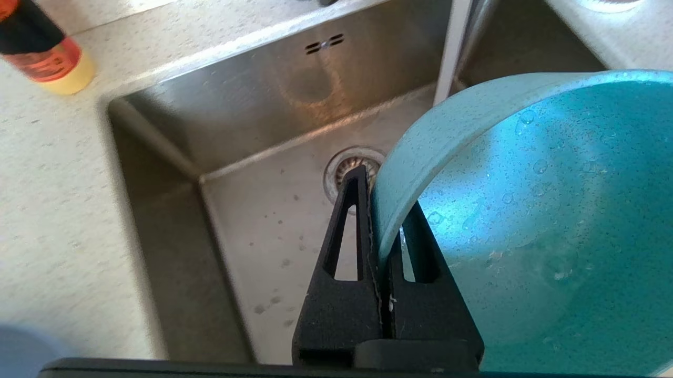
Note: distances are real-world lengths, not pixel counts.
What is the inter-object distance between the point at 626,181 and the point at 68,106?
1.470 feet

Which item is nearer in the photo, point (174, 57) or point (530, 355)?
point (530, 355)

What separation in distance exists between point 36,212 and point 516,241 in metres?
0.378

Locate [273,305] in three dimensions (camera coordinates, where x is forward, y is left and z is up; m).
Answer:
(0.497, 0.098, -0.161)

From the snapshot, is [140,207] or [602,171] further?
[140,207]

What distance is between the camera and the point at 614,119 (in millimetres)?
118

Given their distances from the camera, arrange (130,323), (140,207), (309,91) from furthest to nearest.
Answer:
(309,91) > (140,207) > (130,323)

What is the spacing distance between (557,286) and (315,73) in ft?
1.293

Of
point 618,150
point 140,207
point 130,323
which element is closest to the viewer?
point 618,150

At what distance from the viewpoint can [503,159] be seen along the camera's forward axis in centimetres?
14.4

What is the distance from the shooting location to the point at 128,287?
0.277 metres

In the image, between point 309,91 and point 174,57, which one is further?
point 309,91

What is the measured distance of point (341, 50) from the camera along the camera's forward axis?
1.451 ft

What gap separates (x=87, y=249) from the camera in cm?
28.8

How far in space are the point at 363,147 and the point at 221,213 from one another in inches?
10.00

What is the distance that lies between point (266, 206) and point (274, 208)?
1.4 centimetres

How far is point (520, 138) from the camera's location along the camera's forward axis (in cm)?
13.8

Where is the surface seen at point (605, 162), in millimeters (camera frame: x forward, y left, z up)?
(132, -101, 12)

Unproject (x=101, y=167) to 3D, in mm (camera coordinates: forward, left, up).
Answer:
(320, 225, 26)

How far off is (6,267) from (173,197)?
0.172 m

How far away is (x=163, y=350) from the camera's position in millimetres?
272

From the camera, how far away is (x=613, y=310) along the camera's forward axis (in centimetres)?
12.7

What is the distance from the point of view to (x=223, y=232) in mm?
534
